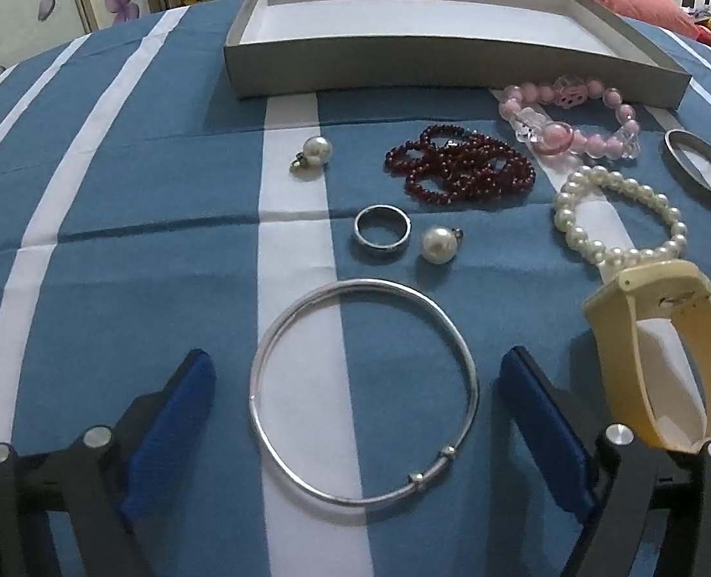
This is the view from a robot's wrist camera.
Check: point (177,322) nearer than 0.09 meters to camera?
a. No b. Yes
a
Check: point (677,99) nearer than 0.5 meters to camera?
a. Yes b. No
a
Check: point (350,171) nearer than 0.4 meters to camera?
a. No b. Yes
b
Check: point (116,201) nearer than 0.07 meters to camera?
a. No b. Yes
a
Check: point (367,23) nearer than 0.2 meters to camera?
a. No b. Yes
a
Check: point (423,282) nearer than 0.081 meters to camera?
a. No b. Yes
a
